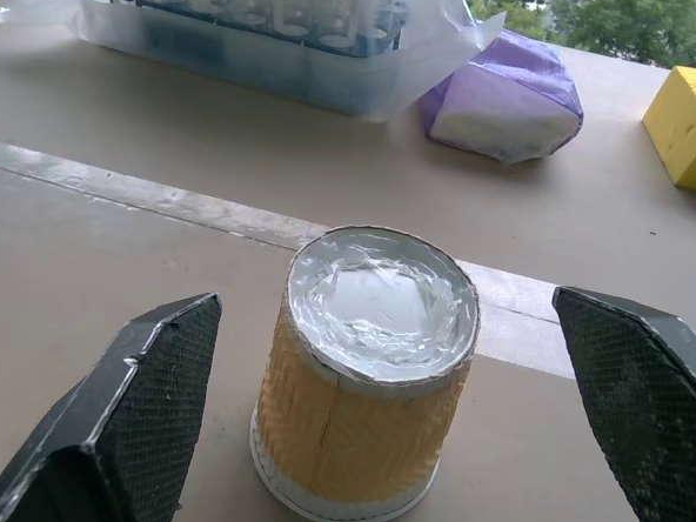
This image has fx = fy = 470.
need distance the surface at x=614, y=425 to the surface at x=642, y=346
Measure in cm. 1.7 cm
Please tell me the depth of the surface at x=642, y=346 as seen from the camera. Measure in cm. 7.3 cm
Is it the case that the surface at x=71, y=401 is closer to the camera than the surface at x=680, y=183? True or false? true
